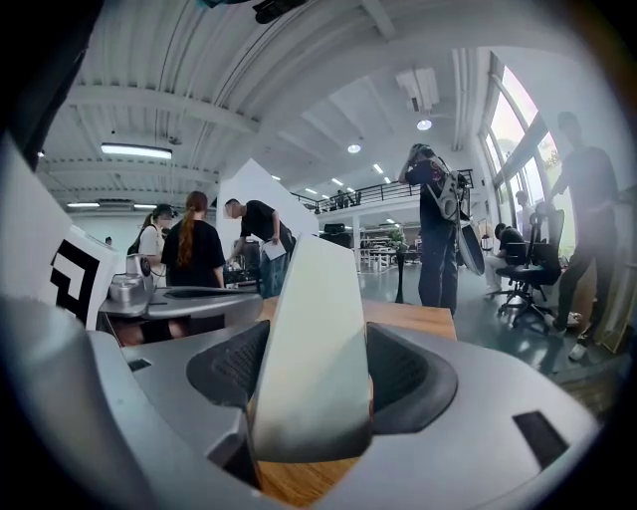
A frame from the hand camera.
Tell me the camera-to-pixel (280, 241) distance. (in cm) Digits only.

178.5

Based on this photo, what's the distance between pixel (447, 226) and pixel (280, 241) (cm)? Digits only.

172.2

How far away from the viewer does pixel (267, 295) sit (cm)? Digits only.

190.2

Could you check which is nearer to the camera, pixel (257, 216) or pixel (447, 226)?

pixel (447, 226)

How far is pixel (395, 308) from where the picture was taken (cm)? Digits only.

71.0

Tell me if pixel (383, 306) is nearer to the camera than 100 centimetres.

Yes

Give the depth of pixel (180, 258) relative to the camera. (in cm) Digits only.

83.7

